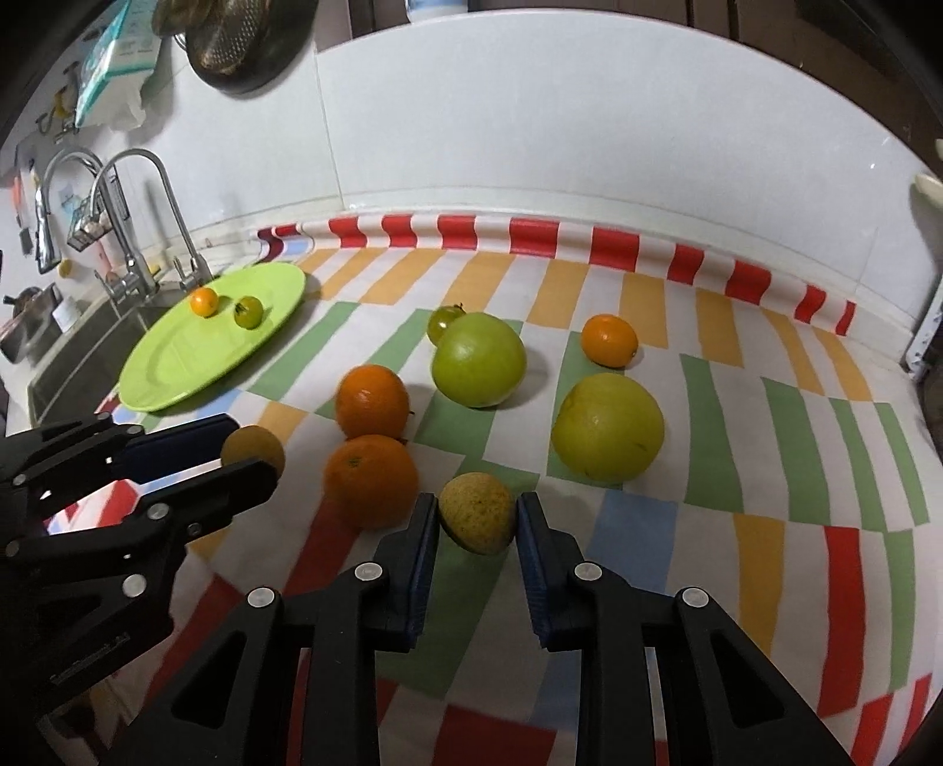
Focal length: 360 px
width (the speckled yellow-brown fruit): 2.4 centimetres
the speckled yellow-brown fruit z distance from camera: 10.6 centimetres
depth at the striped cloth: 18.3 centimetres
